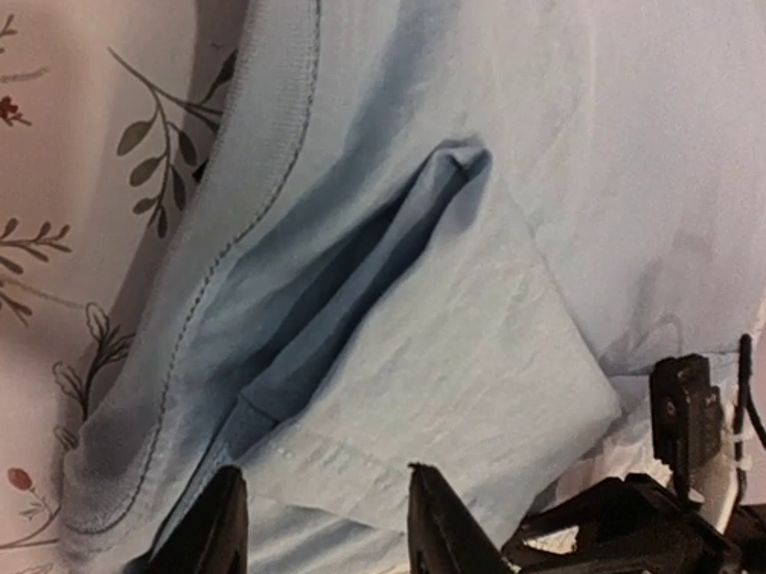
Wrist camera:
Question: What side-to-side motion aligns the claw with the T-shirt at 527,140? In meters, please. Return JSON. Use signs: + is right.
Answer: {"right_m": 0.064}

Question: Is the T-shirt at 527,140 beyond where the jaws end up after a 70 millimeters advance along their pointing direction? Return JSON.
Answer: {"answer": true}

